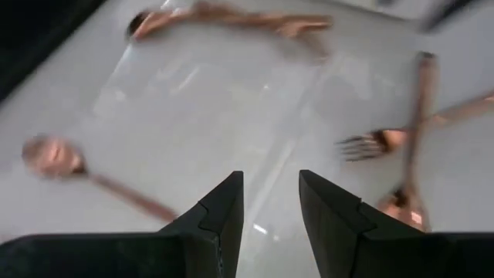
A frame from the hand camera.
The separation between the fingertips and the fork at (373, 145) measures 5.3 inches.
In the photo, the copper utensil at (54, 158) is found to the left of the gripper.
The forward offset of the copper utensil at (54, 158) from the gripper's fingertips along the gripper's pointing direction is 4.2 inches.
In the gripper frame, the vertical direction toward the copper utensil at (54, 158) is down.
